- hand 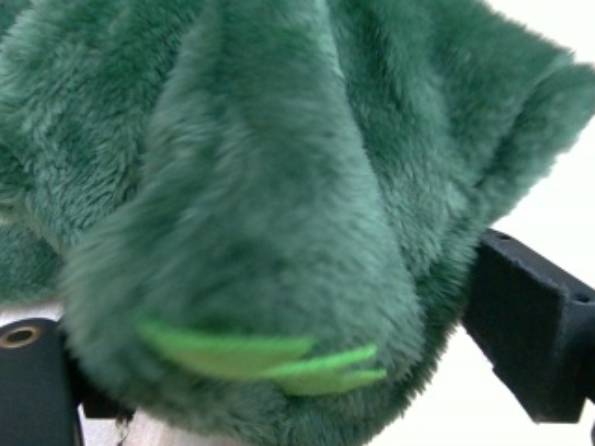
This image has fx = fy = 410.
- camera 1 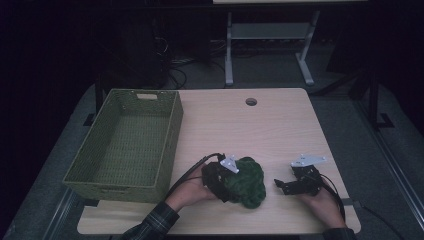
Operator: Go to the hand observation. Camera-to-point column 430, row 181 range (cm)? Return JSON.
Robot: {"value_cm": 7.9}
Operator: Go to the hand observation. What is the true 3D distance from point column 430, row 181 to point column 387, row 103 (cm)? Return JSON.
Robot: {"value_cm": 1.7}
